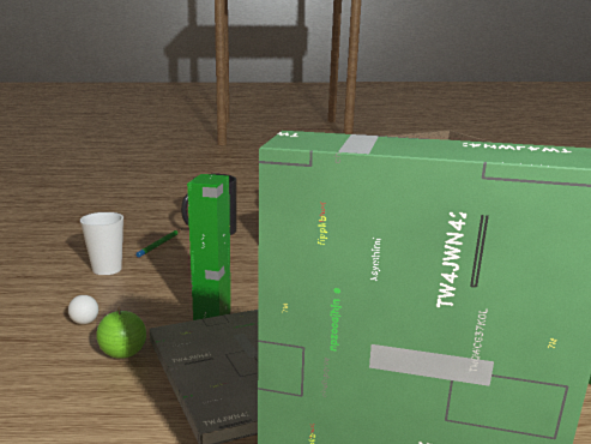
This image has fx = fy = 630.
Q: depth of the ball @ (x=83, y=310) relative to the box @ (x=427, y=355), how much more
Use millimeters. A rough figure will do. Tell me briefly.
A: 422 millimetres more distance.
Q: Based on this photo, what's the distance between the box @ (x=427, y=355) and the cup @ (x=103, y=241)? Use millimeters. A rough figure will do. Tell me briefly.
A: roughly 689 millimetres
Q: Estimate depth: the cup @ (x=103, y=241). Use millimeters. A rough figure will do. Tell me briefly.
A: Estimated at 955 millimetres.
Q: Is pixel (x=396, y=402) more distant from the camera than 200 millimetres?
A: Yes.
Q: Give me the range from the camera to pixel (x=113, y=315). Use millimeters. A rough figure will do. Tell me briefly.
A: Maybe 738 millimetres.
